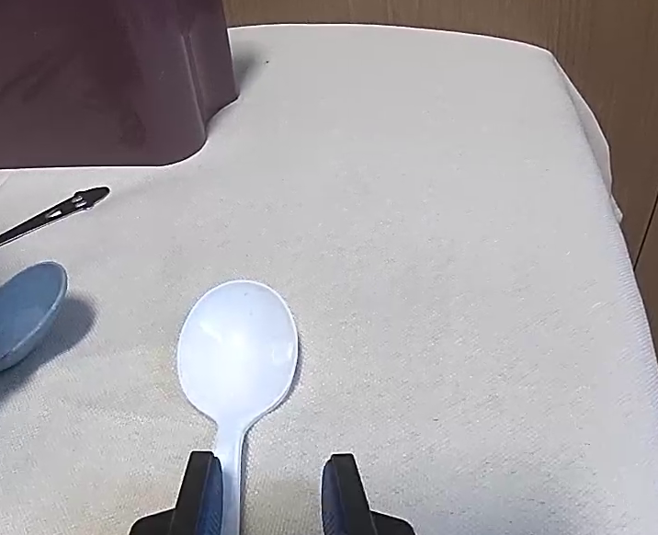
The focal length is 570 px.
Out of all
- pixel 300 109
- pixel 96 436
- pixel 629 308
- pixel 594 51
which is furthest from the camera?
pixel 594 51

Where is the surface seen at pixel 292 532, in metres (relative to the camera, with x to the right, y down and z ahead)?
(-0.008, 0.063, 0.124)

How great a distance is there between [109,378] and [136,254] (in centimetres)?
5.8

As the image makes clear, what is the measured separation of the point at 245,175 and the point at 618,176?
0.300 m

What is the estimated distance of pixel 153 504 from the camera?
130mm

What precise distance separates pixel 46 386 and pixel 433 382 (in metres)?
0.119

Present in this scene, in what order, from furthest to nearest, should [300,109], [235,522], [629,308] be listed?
1. [300,109]
2. [629,308]
3. [235,522]

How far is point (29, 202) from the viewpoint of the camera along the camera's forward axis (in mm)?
242

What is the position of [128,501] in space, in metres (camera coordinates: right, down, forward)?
(-0.051, 0.060, 0.131)

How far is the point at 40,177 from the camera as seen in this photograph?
0.258m

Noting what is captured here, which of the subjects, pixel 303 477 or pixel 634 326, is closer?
pixel 303 477

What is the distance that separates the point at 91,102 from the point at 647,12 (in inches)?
13.26

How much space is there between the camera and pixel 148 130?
0.778 feet

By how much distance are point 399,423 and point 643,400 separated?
0.242 feet

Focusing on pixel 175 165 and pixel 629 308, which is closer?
pixel 629 308

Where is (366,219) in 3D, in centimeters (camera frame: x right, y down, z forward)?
(1.4, -1.8, 20.8)

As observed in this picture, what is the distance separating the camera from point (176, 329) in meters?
0.175

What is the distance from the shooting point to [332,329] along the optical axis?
0.560 feet

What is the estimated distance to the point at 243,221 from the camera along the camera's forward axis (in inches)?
8.39

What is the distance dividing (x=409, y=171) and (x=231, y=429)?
13.3cm

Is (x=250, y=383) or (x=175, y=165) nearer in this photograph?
(x=250, y=383)

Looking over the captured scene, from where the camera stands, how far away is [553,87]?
0.947 ft

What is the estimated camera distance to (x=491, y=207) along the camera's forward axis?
21.0 centimetres
